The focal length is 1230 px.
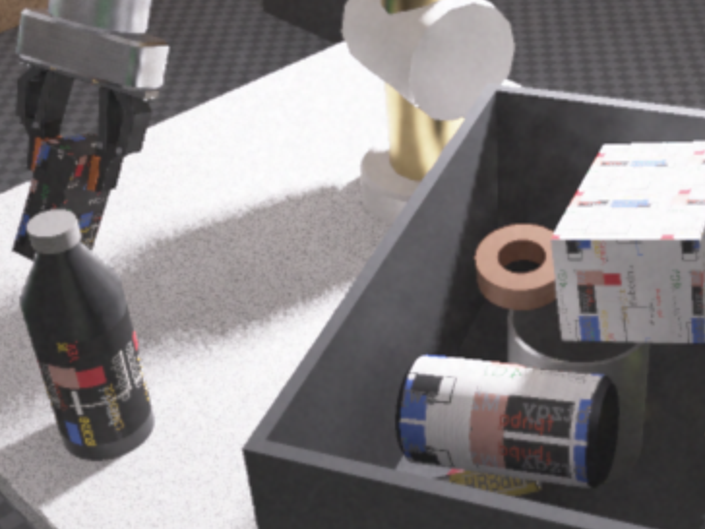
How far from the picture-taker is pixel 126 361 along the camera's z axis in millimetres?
835

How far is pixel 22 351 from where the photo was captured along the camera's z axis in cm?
97.1

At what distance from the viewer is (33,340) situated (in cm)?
81.5

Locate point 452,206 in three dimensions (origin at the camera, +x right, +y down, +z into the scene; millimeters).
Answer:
(69, -40, 846)

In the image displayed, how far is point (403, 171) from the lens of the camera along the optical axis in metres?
1.063

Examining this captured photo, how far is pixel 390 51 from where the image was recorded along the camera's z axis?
3.216 ft

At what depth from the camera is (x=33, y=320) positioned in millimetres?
799

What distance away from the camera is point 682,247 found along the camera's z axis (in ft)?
2.241

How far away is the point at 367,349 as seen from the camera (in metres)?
0.736

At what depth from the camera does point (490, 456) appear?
0.707 metres
